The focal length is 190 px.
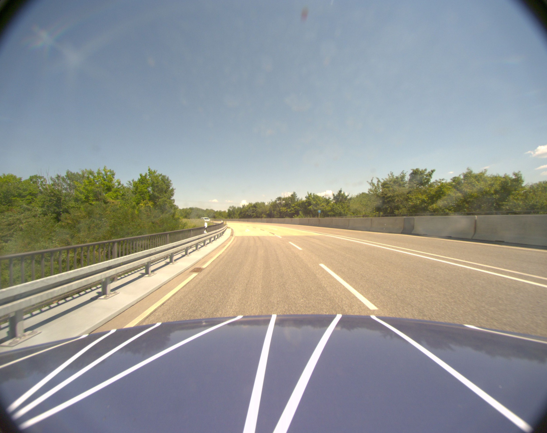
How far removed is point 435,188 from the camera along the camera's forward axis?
19237 mm

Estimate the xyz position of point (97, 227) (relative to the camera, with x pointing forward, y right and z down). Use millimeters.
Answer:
(23250, -21426, 1074)

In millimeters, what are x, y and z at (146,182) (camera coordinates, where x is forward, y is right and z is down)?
(33980, -22736, -6447)

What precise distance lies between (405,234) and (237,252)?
11244 millimetres

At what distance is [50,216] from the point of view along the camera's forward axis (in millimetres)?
27221

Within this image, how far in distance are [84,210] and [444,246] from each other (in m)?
38.2

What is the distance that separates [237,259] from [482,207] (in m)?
19.9

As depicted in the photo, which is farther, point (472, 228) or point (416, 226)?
point (416, 226)

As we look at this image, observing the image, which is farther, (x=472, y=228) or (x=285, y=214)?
(x=285, y=214)

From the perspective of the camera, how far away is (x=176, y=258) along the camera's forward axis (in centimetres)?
791

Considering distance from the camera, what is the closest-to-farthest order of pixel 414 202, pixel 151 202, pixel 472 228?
1. pixel 472 228
2. pixel 414 202
3. pixel 151 202

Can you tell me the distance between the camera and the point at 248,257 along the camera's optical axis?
829cm

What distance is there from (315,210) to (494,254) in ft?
141

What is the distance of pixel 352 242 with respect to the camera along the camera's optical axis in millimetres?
11436

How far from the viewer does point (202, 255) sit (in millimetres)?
8708

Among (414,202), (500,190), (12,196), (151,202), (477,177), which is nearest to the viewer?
(500,190)

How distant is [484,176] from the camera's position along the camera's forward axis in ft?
47.7

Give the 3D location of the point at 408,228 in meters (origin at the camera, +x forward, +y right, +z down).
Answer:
(13.01, 9.07, 0.64)

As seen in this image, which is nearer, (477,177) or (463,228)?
(463,228)

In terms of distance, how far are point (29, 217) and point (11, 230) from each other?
8.08 ft

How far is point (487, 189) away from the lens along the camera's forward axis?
14.6 metres

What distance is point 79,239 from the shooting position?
21283mm

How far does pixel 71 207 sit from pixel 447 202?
1840 inches
